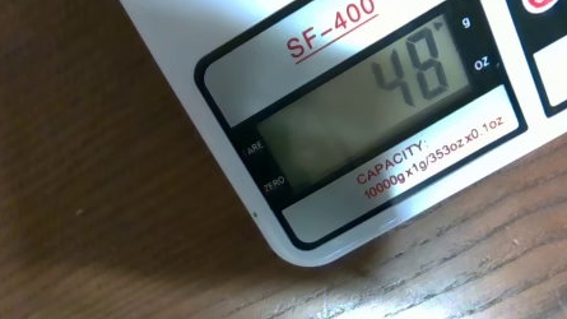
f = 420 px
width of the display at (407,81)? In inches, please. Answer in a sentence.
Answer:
From the image, the width of the display at (407,81) is estimated at 0.8 in.
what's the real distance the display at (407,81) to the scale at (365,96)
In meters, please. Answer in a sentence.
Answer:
The straight-line distance between the display at (407,81) and the scale at (365,96) is 0.011 m.
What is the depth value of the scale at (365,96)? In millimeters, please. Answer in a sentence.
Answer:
The range from the camera to the scale at (365,96) is 102 mm.
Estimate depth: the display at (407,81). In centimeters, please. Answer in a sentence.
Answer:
The camera is separated from the display at (407,81) by 10.2 cm.
